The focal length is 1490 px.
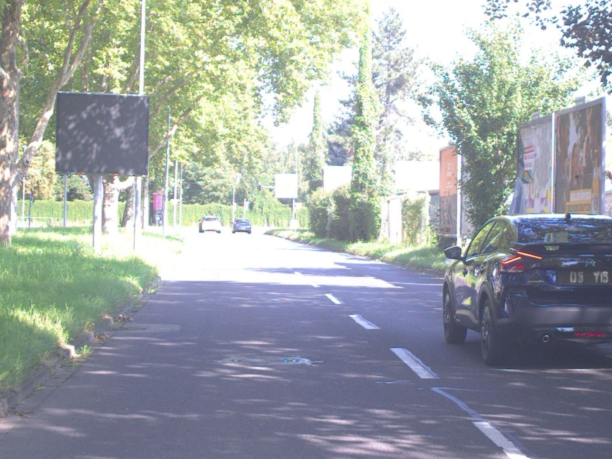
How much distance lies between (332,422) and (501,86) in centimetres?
2571

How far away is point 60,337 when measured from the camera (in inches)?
577

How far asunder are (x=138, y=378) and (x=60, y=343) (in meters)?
1.33

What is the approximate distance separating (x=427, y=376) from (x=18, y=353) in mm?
3754

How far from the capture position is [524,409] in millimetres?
11547

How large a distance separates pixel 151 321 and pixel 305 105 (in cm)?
3888

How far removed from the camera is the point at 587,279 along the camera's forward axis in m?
13.6

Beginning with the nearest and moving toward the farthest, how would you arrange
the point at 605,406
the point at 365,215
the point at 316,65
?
the point at 605,406
the point at 316,65
the point at 365,215

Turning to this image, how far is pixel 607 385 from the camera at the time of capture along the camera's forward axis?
13.2 meters

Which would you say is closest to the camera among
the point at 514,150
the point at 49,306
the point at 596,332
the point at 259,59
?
the point at 596,332

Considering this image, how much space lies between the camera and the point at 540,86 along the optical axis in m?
35.0

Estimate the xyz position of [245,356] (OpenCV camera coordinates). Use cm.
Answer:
(-64, 133, 1570)

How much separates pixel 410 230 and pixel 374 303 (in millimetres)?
33470

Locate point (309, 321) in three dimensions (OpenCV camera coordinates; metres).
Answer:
(0.05, 1.26, 20.60)

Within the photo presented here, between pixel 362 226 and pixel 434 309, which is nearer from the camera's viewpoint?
pixel 434 309

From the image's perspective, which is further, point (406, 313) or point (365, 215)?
point (365, 215)

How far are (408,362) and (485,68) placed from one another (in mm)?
21298

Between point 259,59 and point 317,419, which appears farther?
point 259,59

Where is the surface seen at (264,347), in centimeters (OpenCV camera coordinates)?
(-47, 131, 1670)

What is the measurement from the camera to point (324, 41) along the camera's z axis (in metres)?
59.1

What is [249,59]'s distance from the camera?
54.3 m

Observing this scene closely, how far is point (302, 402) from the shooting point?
467 inches

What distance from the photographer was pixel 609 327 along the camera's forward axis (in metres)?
13.7
